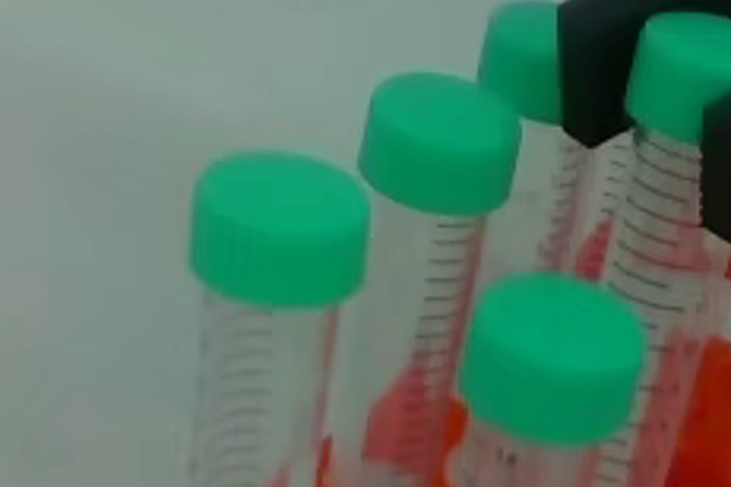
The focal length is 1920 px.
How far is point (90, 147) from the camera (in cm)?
45.8
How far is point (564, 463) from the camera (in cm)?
22.7
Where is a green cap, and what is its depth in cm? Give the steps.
Pixel: (280, 222)
Edges: (195, 224), (365, 237)
Apparent span = sqrt((365 - 195)^2 + (237 - 224)^2) = 170 px
True span ≈ 1.9 cm
Distance = focal length * true span / apparent span = 1920 * 1.9 / 170 = 21.5 cm
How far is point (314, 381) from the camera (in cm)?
24.0
